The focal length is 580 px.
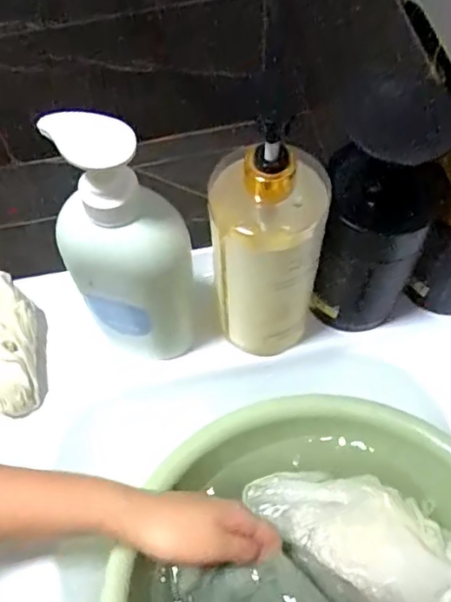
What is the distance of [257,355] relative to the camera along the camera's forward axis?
496 mm

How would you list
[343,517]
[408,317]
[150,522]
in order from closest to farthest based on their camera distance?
[150,522] < [343,517] < [408,317]

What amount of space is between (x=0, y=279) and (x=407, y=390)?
0.365 metres

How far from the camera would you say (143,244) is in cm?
37.7

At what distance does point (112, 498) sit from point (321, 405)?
0.189m

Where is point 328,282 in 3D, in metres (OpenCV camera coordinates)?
(0.081, -0.014, 0.464)

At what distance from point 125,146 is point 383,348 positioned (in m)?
0.286

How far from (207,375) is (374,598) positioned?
21.5 centimetres

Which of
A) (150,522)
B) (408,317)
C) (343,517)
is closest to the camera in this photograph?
(150,522)

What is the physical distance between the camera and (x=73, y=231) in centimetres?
37.9

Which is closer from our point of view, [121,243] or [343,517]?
[121,243]

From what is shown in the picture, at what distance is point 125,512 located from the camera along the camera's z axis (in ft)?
1.159

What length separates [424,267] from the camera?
46.9cm

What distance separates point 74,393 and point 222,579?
0.192 m

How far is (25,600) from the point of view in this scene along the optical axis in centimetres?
39.8

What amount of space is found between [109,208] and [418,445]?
0.294m

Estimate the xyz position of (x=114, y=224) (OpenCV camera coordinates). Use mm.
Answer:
(-68, -46, 362)

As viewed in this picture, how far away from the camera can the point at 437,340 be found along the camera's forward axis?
499 millimetres

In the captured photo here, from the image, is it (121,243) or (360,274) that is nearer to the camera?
(121,243)

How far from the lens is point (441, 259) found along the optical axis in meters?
0.465

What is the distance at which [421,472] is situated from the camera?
0.455m

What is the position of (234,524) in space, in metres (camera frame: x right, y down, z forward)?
(0.006, 0.149, 0.376)

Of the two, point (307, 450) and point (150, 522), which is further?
point (307, 450)
